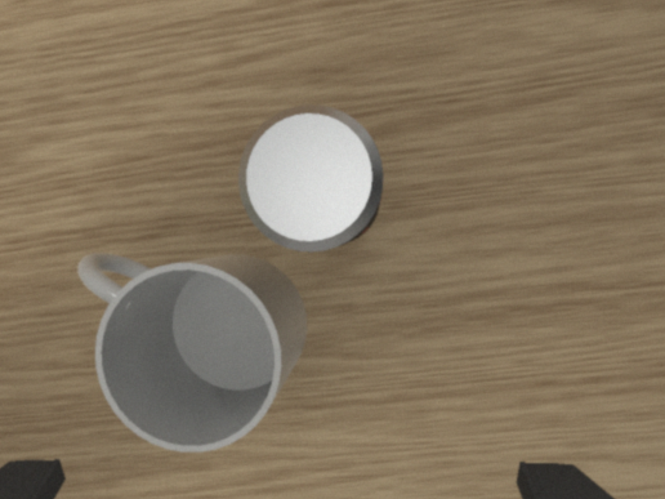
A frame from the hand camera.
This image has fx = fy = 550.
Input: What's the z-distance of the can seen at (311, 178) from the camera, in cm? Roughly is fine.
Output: 20 cm
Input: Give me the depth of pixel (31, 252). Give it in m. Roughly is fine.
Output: 0.35 m
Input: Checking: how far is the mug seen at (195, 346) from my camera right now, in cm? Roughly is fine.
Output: 34 cm
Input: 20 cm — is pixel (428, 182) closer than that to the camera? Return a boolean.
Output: false
